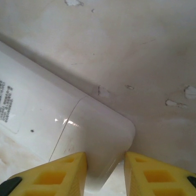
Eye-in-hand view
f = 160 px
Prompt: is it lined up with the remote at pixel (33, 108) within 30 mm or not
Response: No.

